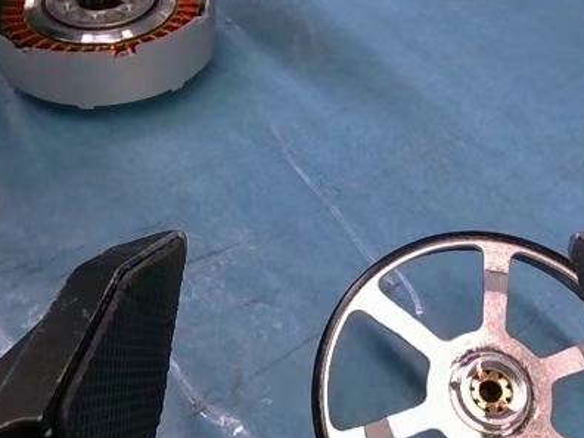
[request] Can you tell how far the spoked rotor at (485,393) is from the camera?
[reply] Roughly 0.137 m.
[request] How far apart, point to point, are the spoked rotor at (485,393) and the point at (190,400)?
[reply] Roughly 0.079 m.
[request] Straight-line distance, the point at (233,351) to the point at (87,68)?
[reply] Roughly 0.118 m.
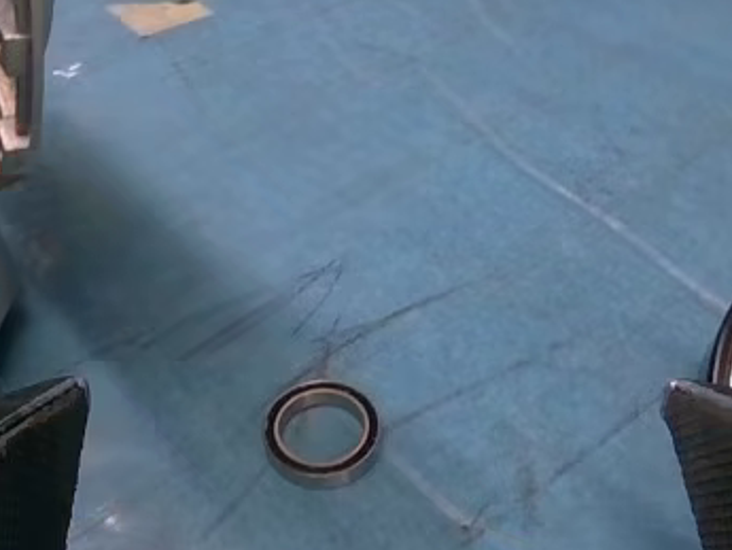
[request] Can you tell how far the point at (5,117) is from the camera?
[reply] Roughly 0.117 m.
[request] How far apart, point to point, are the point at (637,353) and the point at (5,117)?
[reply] Roughly 0.117 m.
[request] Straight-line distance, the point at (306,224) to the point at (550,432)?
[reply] Roughly 0.072 m.
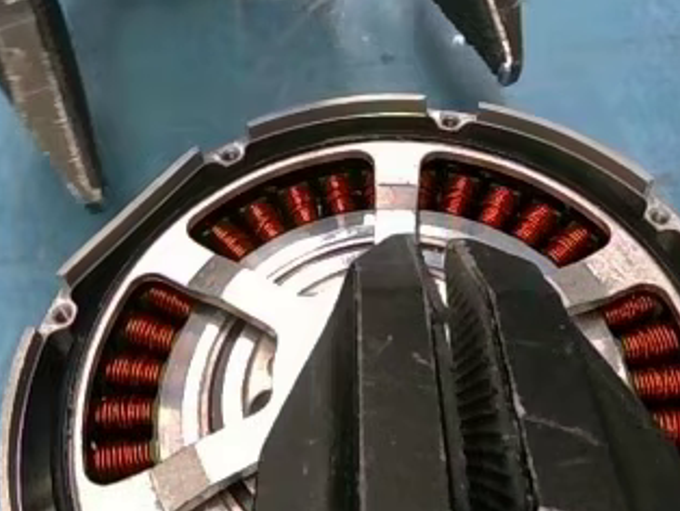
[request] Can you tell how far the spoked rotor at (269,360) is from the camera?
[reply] Roughly 0.119 m.
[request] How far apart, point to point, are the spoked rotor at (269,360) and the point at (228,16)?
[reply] Roughly 0.111 m.
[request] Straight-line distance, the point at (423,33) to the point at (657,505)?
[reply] Roughly 0.146 m.
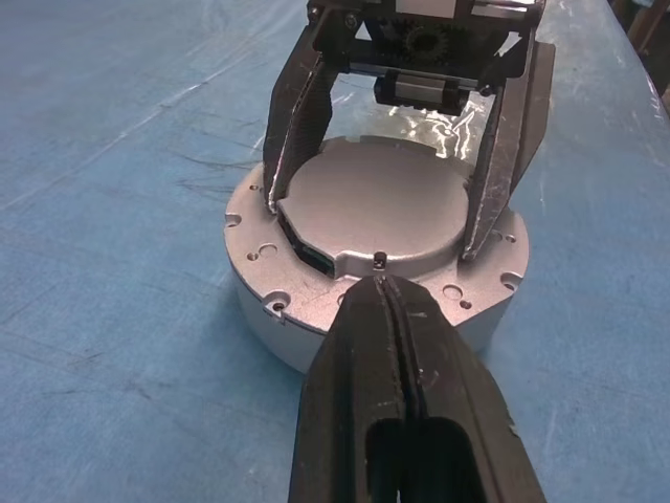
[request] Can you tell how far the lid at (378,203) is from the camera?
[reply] Roughly 0.122 m.
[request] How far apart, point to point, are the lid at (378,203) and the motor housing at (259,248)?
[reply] Roughly 0.037 m.
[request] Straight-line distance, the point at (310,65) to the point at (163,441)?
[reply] Roughly 0.125 m.
